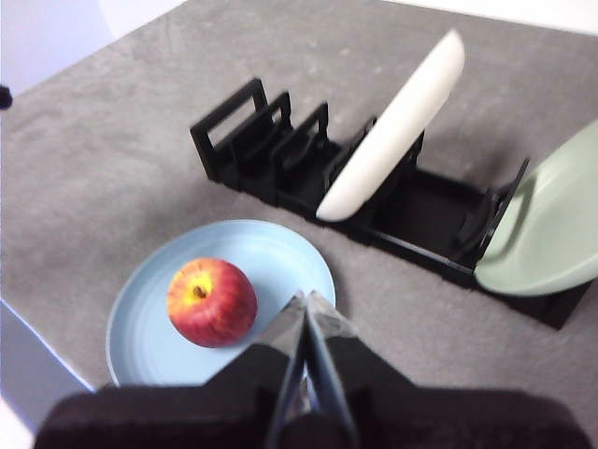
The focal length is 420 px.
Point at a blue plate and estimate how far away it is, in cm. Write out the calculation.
Position in the image: (148, 353)
Edge pixels: (107, 360), (306, 239)
Size in the image = sqrt((306 - 107)^2 + (360 - 239)^2) = 233 px
Real size ≈ 20.1 cm
Distance = focal length * real size / size in the image = 420 * 20.1 / 233 = 36.2 cm
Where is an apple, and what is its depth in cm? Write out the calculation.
Position in the image: (210, 299)
Edge pixels: (166, 302), (256, 302)
Size in the image = 256 - 166 = 90 px
Real size ≈ 7.2 cm
Distance = focal length * real size / size in the image = 420 * 7.2 / 90 = 33.6 cm
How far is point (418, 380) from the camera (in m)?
0.336
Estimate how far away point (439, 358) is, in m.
0.346
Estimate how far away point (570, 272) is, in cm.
25.2
